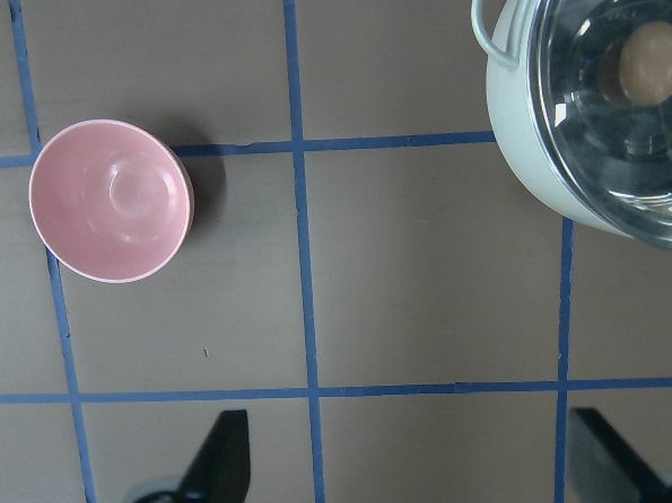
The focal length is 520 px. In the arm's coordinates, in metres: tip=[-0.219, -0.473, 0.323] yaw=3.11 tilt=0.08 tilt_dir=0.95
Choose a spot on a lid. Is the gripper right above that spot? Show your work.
Lid: at (626, 56)
Spot straight below the gripper: (393, 236)
Gap right in the image: about 0.178 m
Gap up in the image: about 0.149 m
Image right, in the arm's axes = (cos(yaw), sin(yaw)) = (cos(3.11), sin(3.11)) = (-1.000, 0.032)
Image up, in the arm's axes = (-sin(yaw), cos(yaw)) = (-0.032, -1.000)
Move = gap right * image right + gap up * image up = 0.178 * (-1.000, 0.032) + 0.149 * (-0.032, -1.000) = (-0.183, -0.143) m
Goal = tip + move = (-0.219, -0.473) + (-0.183, -0.143) = (-0.402, -0.616) m
Length of the move = sqrt((-0.183)^2 + (-0.143)^2) = 0.232 m
Lined up (within 0.02 m)? 0.232 >= 0.02, so no
